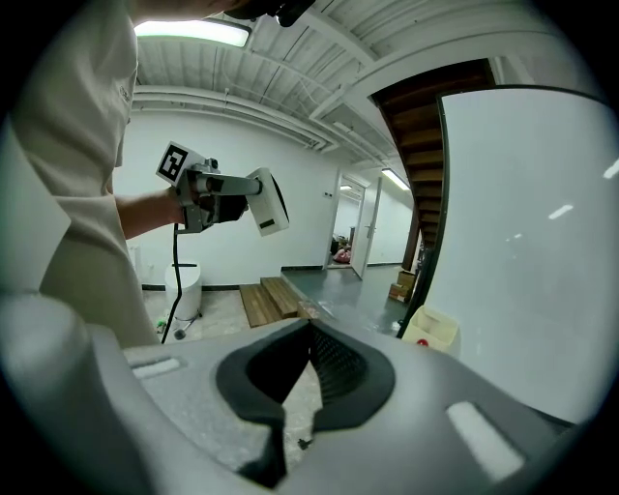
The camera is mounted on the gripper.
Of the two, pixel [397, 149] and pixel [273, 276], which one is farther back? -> Pixel [273, 276].
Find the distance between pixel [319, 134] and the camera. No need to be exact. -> 1.9 metres.
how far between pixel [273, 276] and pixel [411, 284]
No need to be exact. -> 2.2 metres.
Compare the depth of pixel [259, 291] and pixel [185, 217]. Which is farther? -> Pixel [259, 291].
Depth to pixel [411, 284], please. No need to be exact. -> 1.8 metres.
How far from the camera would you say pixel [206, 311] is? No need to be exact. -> 1.5 metres.
